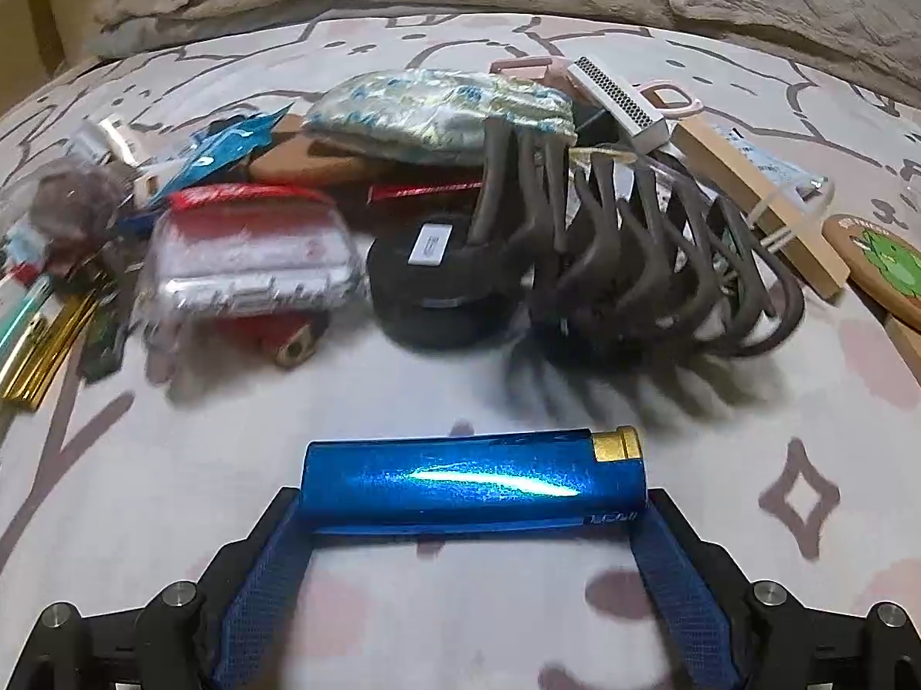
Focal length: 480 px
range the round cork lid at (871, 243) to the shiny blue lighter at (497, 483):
9 inches.
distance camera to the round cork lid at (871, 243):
7 inches.
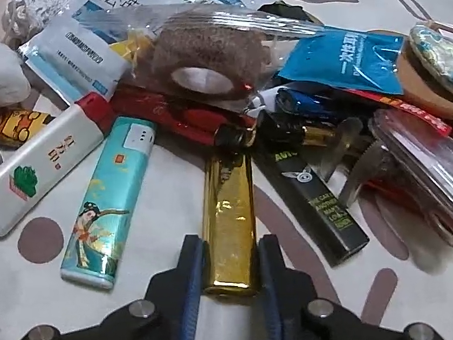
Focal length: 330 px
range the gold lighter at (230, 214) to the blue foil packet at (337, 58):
4 inches.
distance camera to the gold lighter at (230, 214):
5 inches.
